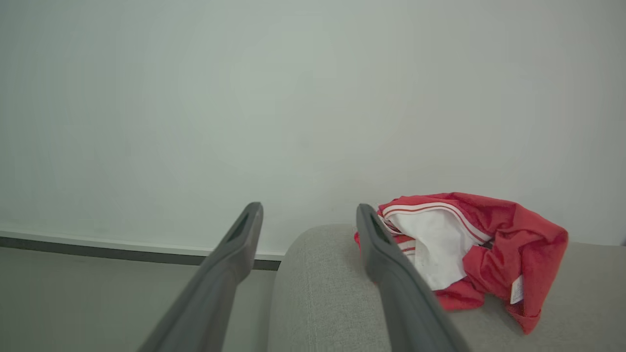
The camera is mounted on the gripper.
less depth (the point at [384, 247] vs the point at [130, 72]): The point at [384, 247]
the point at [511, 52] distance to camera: 22.3 inches
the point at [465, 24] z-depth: 21.1 inches
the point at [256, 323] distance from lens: 24.5 inches
